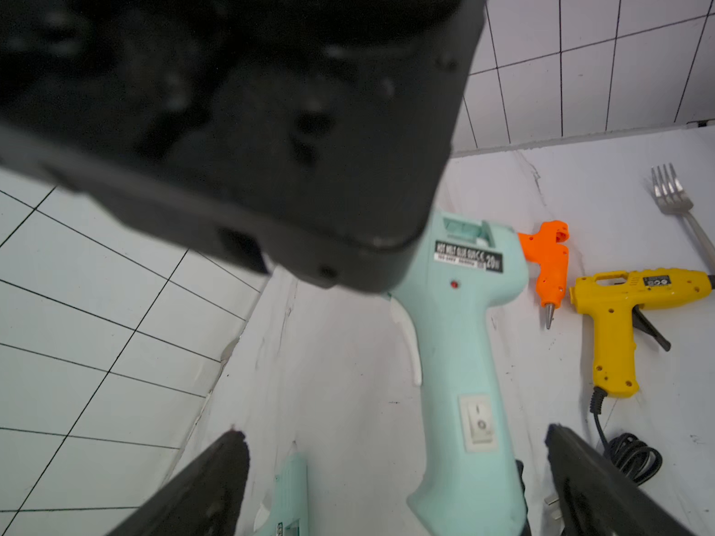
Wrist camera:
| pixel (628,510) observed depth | 2.2 in |
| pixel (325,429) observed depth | 14.9 in |
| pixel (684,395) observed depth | 8.9 in |
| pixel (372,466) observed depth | 13.0 in |
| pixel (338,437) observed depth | 14.4 in |
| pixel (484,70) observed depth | 16.7 in |
